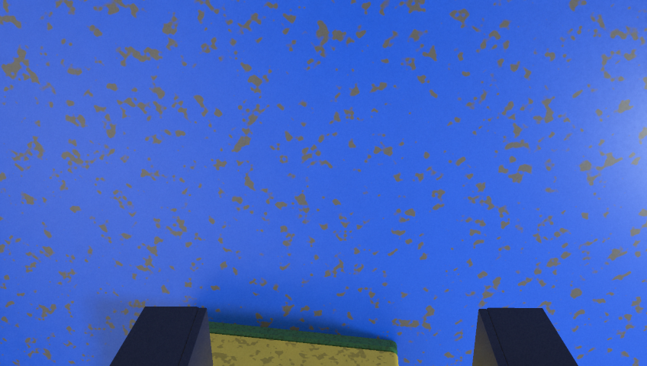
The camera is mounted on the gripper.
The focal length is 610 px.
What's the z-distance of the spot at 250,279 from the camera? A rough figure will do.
23 centimetres
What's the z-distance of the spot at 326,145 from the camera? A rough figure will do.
21 centimetres
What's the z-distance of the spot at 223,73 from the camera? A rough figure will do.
20 centimetres
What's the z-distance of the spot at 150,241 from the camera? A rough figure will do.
23 centimetres
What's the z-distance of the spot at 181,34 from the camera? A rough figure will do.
19 centimetres
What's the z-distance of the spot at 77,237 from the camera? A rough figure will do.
23 centimetres
